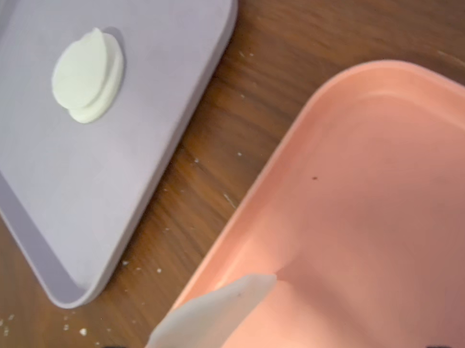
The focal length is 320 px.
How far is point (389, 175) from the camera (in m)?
0.140
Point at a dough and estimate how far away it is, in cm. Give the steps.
Location: (87, 76)
Edges: (69, 113), (108, 34)
Size in pixels = sqrt((108 - 69)**2 + (113 - 34)**2) = 88 px
Actual size ~ 6.6 cm
Depth = focal length * actual size / size in pixels = 320 * 6.6 / 88 = 24.0 cm
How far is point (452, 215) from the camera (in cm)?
12.6
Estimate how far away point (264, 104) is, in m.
0.179
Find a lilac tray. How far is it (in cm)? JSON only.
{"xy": [68, 176], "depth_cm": 24.9}
